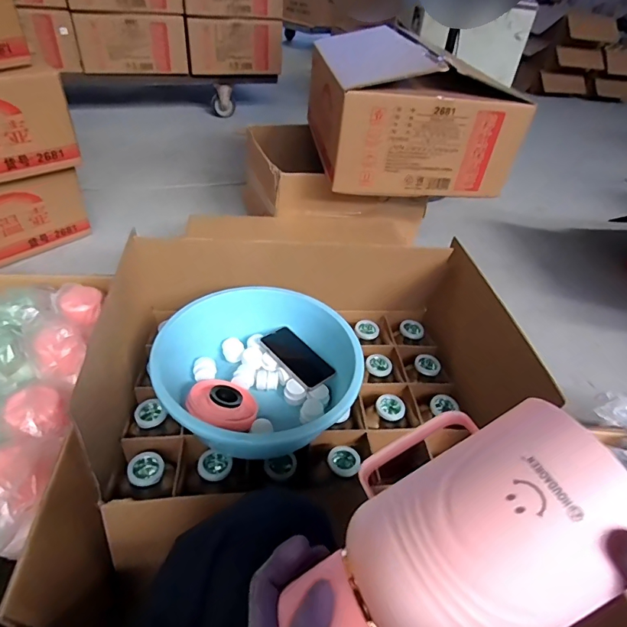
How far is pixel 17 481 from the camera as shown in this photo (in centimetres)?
55.9

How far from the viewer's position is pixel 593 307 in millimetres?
1501

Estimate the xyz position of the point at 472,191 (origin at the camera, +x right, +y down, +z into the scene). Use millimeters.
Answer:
(472, -363, 1271)

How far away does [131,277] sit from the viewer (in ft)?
2.609

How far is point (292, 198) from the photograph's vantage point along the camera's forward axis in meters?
1.311

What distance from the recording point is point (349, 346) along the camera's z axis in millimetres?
797

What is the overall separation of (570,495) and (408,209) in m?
1.302

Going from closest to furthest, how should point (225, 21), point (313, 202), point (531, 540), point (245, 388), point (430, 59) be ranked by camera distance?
point (531, 540) < point (245, 388) < point (430, 59) < point (313, 202) < point (225, 21)

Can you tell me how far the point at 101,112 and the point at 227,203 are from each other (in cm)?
96.7

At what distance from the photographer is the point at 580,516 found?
25.0 centimetres

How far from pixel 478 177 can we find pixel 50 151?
1224 millimetres

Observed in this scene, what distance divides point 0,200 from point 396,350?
45.73 inches

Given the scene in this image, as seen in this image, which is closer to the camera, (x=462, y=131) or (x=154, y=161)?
(x=462, y=131)

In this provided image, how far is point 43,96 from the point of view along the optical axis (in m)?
1.136

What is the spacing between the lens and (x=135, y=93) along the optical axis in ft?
7.319

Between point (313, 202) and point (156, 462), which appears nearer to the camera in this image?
point (156, 462)

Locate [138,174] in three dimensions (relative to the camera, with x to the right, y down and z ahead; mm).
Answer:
(-1006, -795, 2451)

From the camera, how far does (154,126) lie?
7.778ft

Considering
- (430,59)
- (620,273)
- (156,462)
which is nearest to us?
(156,462)

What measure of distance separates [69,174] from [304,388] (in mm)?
1051

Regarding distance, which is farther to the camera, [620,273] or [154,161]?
[154,161]

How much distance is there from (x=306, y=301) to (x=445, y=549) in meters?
0.613

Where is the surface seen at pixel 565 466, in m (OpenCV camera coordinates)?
(0.154, 0.093, 0.261)
